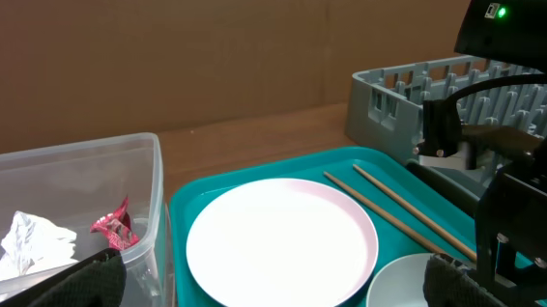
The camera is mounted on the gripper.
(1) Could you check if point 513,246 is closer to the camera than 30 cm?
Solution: Yep.
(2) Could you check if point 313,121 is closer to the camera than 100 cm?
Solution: Yep.
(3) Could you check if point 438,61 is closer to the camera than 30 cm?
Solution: Nope.
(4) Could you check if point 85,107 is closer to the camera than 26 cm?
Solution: Nope.
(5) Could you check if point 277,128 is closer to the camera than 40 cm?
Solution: Nope.
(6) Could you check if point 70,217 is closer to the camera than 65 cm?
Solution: Yep.
